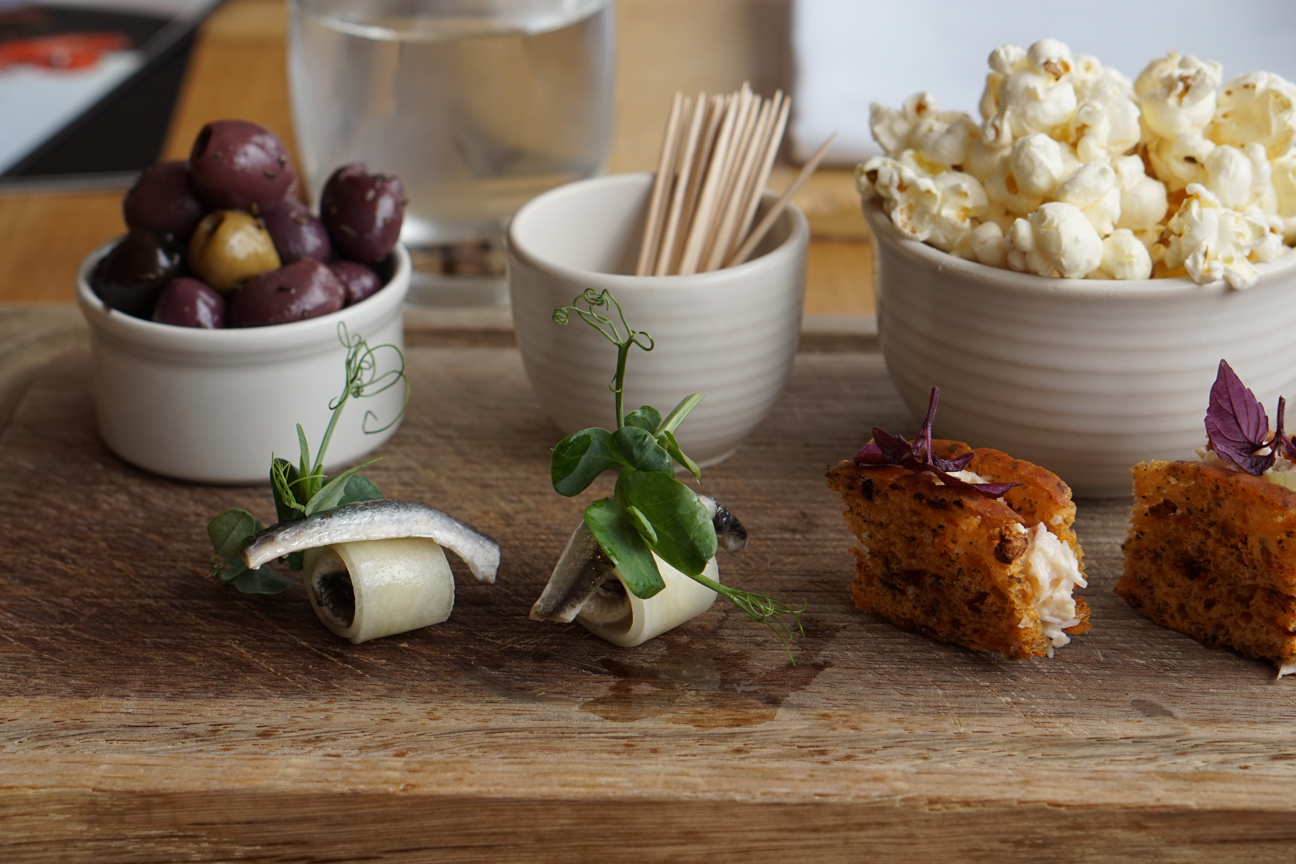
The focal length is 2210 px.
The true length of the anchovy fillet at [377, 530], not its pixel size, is 0.051 metres.
